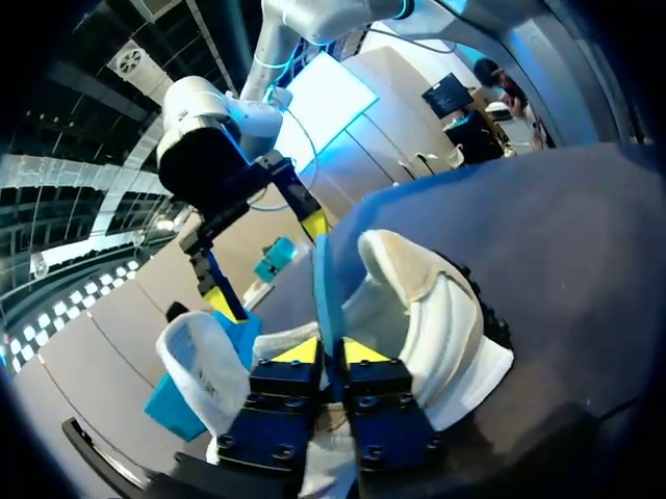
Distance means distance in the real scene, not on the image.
(1) what is distance between the spot at pixel (469,134) and the spot at pixel (407,120)
Solution: About 2.3 feet.
(2) farther from camera: the spot at pixel (296,108) or the spot at pixel (407,120)?
Solution: The spot at pixel (407,120).
(3) Who's farther from the camera here, the spot at pixel (202,112) or the spot at pixel (257,395)?
Solution: The spot at pixel (202,112).
(4) What depth does the camera see the spot at pixel (469,134) at?
Solution: About 5.6 feet.
(5) Compute the depth of the spot at pixel (500,341) in camera coordinates.
Solution: About 0.3 feet.
(6) Along the viewing direction, how far away is the spot at pixel (247,218)?
Solution: About 7.4 feet.
